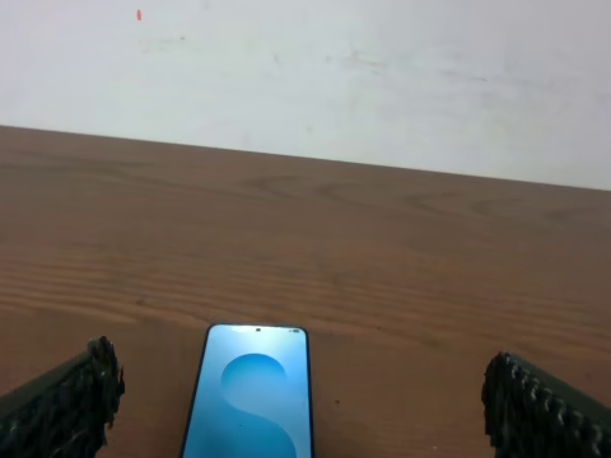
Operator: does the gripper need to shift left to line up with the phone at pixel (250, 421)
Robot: yes
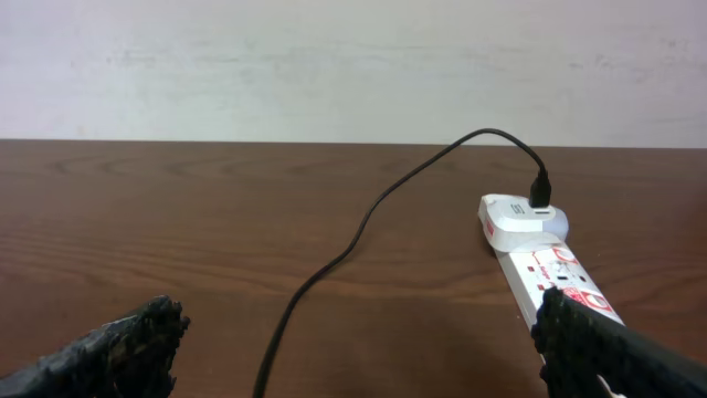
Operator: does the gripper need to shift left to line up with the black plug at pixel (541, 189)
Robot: no
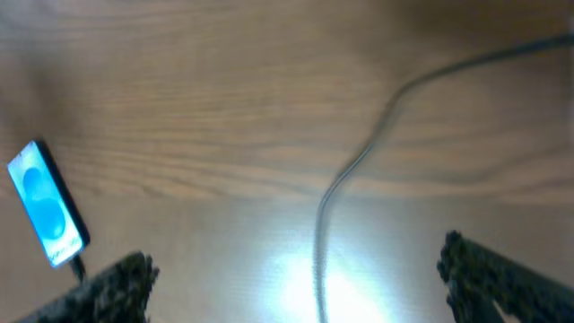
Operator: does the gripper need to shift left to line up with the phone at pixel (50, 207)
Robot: yes
